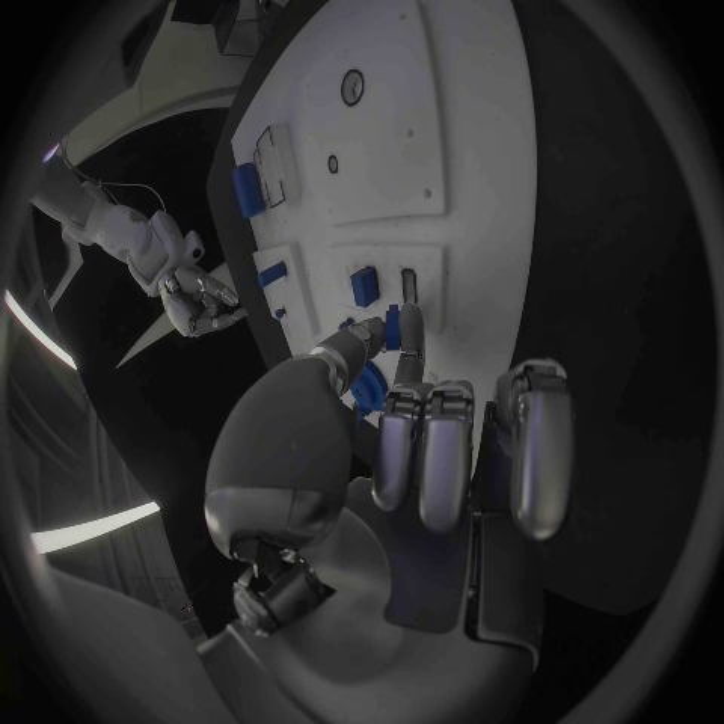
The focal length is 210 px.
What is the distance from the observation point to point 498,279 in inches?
4.10

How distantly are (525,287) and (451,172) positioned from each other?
6.7 cm

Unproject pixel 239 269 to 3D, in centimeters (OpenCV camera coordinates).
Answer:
(-35.7, -21.4, 49.9)

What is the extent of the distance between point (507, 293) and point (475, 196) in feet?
0.159

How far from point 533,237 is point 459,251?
4.6 cm

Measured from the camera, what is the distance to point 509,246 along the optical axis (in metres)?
0.091

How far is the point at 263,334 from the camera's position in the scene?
1.901ft

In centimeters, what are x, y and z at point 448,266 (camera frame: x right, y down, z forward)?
(5.5, -5.1, 12.4)

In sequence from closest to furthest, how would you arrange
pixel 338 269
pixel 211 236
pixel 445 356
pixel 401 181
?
pixel 401 181, pixel 445 356, pixel 338 269, pixel 211 236

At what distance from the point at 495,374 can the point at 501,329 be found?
0.098 feet

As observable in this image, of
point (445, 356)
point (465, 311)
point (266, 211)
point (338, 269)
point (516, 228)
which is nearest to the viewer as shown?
point (516, 228)

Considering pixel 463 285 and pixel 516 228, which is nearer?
pixel 516 228

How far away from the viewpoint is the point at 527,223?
0.257ft

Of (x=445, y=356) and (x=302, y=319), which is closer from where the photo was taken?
(x=445, y=356)

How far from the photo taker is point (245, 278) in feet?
1.584

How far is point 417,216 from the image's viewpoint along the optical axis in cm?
12.2

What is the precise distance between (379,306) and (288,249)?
141 millimetres

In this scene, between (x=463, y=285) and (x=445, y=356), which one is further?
(x=445, y=356)

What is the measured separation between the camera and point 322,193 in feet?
0.554

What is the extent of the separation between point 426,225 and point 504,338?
0.078 meters

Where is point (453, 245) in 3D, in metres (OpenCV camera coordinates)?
(0.055, -0.059, 0.115)

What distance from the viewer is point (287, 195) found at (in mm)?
177

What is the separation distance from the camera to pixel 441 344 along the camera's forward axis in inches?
6.21
